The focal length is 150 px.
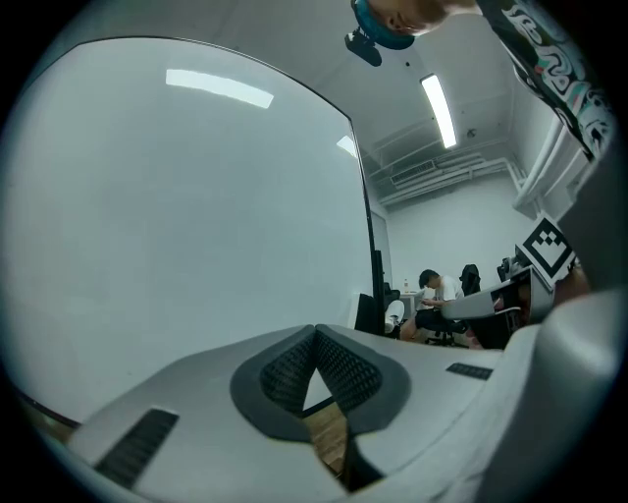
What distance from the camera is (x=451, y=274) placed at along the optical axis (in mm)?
2308

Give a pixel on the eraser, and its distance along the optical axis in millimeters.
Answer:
(365, 312), 272 millimeters

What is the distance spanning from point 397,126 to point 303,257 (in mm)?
2993

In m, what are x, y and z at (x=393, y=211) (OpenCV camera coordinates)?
(1.913, -0.951, 3.263)

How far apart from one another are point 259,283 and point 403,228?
3.618m

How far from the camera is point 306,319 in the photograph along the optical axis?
22.2 centimetres

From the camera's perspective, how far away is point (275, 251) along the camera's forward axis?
8.29 inches

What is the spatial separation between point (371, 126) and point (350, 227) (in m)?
2.706

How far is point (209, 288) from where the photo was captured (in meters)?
0.150

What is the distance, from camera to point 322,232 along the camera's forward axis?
0.900 feet

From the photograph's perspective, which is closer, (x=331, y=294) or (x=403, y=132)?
(x=331, y=294)

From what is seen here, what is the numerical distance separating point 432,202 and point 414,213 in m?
0.480

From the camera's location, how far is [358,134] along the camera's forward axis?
6.904 ft

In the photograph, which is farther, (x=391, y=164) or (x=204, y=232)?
(x=391, y=164)

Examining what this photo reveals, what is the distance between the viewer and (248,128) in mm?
210

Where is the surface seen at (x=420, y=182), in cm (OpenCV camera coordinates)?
(215.1, -140.2, 247.7)

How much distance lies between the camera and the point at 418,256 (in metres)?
2.794

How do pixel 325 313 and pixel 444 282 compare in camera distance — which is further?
pixel 444 282
